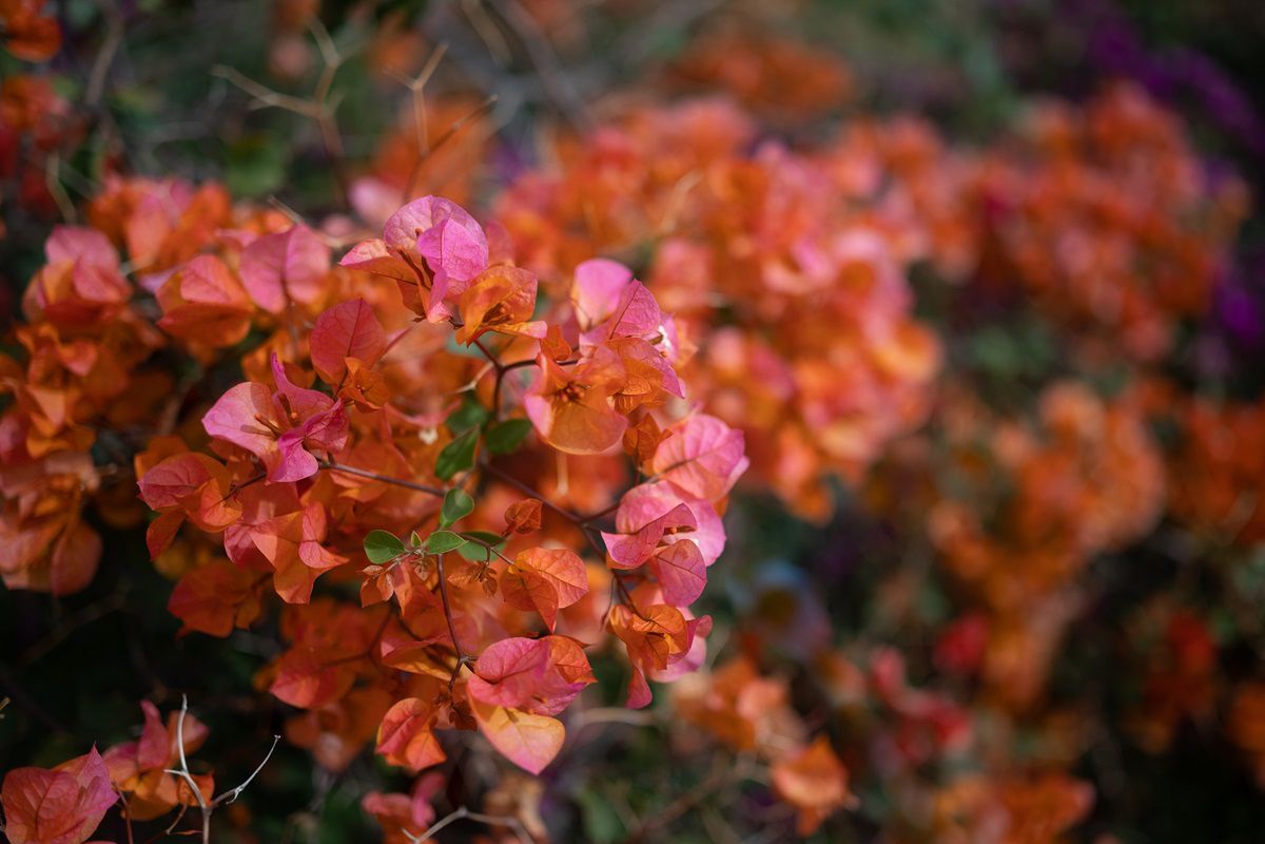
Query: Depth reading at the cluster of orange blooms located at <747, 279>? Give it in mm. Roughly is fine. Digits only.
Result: 613
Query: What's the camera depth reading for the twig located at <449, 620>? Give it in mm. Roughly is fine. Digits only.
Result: 365
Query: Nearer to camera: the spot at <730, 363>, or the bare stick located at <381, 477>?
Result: bare stick located at <381, 477>
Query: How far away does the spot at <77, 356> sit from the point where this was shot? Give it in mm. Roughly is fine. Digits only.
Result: 434
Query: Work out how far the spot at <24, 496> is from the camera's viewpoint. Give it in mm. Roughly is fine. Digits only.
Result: 420
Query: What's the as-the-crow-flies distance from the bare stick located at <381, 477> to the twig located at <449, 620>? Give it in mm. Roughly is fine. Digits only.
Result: 54
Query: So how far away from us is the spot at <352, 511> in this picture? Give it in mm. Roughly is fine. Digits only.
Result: 390
